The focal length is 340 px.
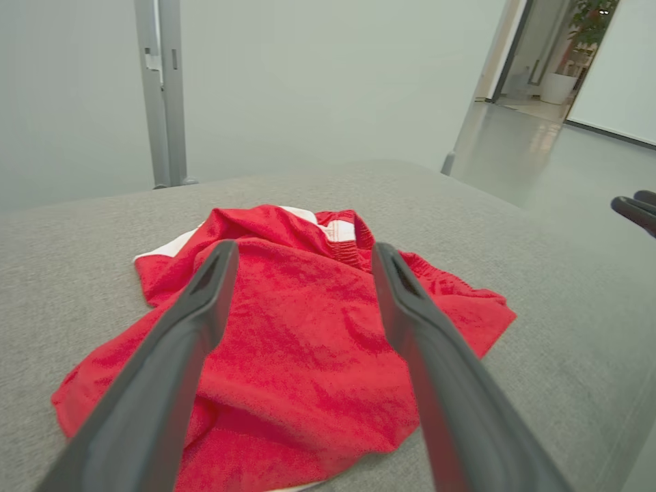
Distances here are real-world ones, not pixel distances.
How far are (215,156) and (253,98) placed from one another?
0.15m

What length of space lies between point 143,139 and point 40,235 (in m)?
0.40

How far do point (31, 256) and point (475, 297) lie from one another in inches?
13.71

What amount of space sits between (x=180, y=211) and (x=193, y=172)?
424 mm

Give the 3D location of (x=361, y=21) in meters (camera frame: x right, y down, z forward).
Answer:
(0.081, -0.529, 0.779)

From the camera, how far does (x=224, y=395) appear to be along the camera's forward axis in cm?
17.1

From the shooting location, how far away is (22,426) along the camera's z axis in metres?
0.15

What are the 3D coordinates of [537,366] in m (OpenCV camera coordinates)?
(0.164, 0.095, 0.282)

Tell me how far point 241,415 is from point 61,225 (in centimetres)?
27.7

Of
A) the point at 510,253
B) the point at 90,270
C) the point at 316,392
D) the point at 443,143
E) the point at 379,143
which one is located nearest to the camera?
the point at 316,392

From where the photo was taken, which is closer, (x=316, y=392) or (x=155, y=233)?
(x=316, y=392)

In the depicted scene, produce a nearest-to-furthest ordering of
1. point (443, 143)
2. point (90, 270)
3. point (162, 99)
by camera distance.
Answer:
point (90, 270) < point (162, 99) < point (443, 143)

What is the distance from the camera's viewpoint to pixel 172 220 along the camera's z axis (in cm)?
33.7

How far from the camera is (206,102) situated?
2.180 feet

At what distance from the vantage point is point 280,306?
21.0cm

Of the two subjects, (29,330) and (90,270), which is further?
(90,270)

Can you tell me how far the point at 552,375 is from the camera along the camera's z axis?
0.28 meters

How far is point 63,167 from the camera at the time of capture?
21.77 inches

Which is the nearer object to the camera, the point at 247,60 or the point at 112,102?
the point at 112,102

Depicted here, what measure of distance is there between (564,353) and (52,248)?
17.78 inches

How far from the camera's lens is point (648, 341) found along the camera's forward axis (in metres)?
0.35

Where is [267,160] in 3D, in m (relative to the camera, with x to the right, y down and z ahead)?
(-0.152, -0.216, 0.832)

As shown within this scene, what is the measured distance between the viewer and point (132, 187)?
0.65 m
